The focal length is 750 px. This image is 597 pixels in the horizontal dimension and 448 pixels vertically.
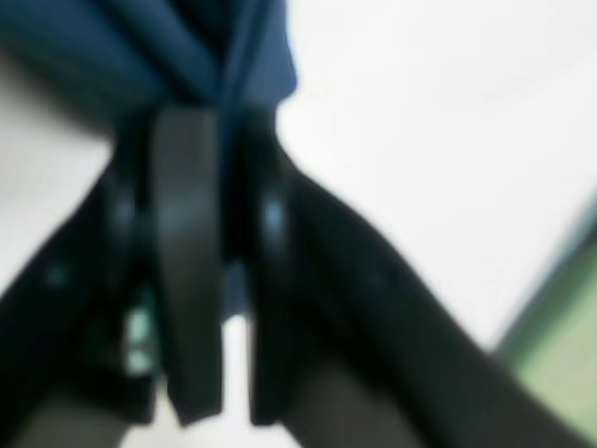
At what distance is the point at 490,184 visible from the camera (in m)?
0.281

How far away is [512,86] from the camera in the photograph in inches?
10.39

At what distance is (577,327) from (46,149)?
0.262m

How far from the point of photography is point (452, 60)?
241mm

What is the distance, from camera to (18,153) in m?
0.168

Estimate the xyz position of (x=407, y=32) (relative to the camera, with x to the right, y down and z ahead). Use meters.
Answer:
(0.031, -0.057, 0.225)

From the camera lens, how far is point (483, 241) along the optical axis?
294 mm

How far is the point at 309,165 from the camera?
22.4 centimetres

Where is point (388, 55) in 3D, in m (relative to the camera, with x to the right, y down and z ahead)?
(0.026, -0.050, 0.224)

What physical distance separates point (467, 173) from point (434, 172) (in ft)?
0.056

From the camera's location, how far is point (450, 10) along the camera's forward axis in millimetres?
231

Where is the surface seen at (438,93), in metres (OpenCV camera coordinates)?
(0.044, -0.042, 0.243)

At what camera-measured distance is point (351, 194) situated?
24.0 cm

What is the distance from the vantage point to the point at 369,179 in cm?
24.2
